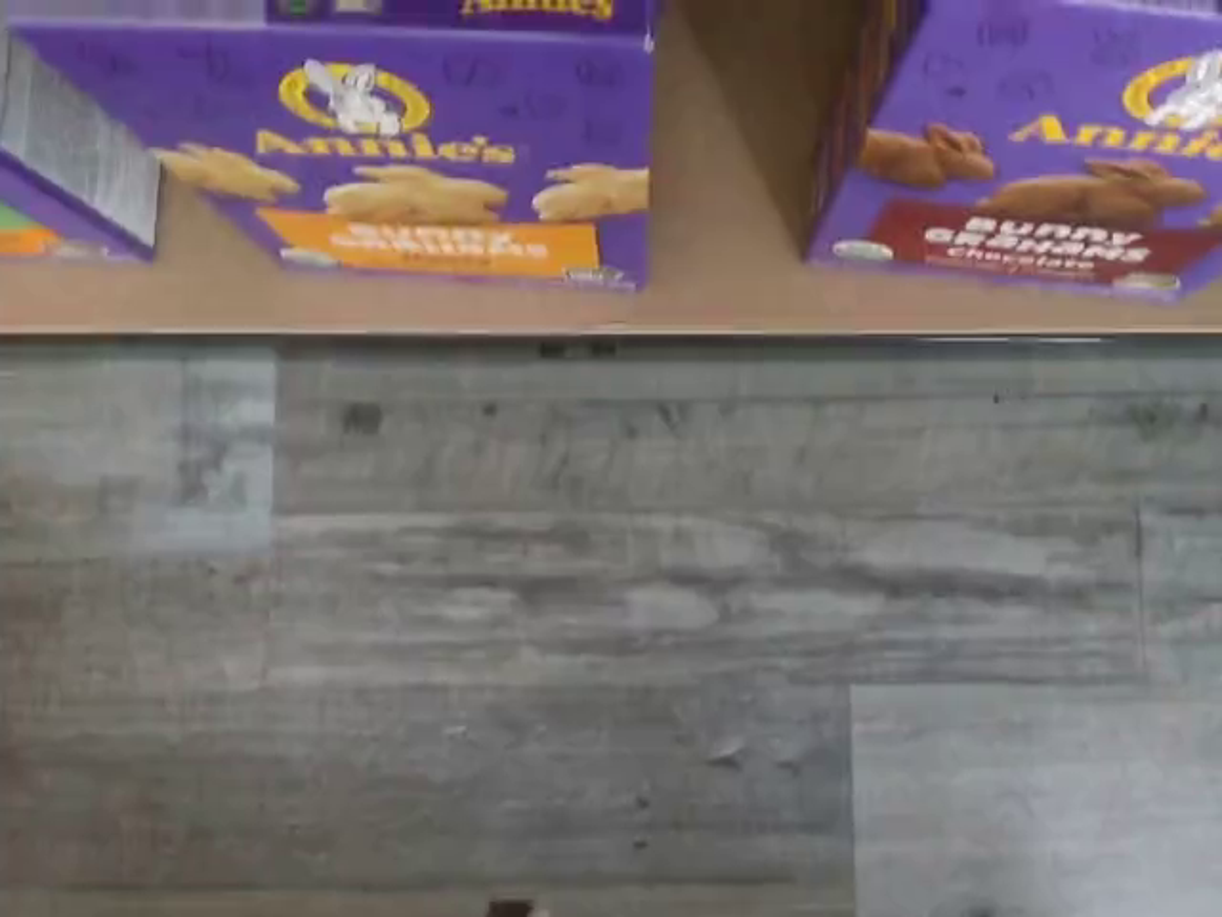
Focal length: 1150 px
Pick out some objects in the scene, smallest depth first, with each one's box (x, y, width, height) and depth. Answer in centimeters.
1. purple cracker box: [10, 0, 649, 290], 28.8 cm
2. purple cracker box: [811, 0, 411, 300], 30.0 cm
3. purple cracker box: [0, 2, 160, 260], 37.3 cm

